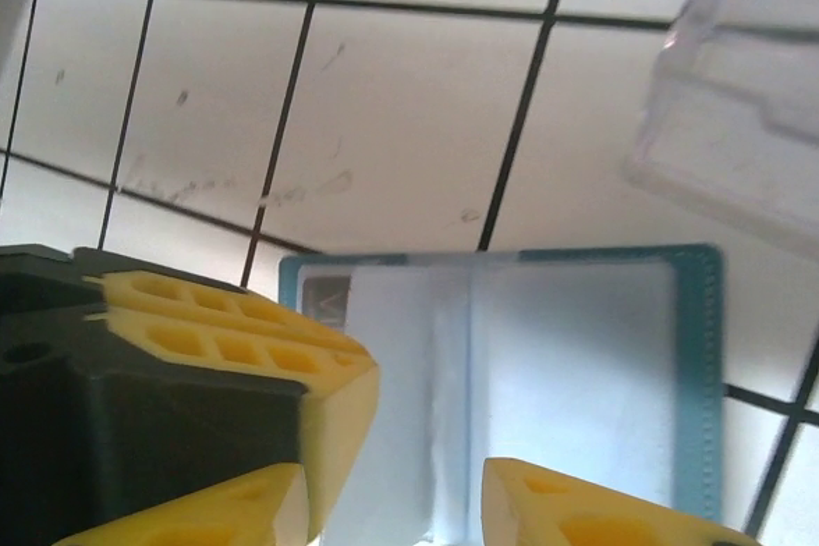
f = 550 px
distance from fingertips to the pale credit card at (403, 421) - 103 millimetres
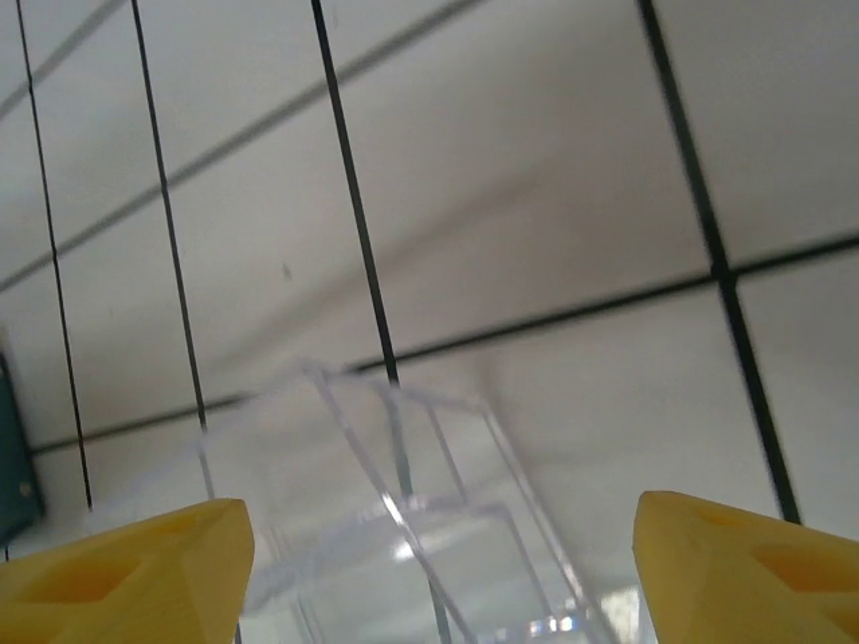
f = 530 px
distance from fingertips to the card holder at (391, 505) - 87 millimetres
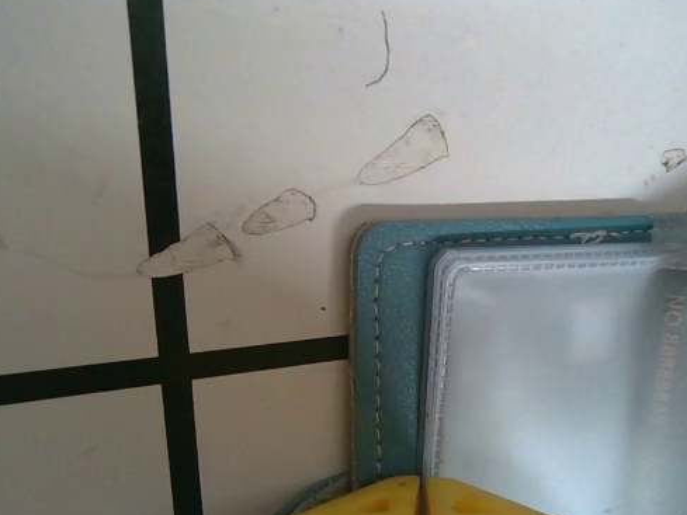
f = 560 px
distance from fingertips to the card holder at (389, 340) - 30 millimetres
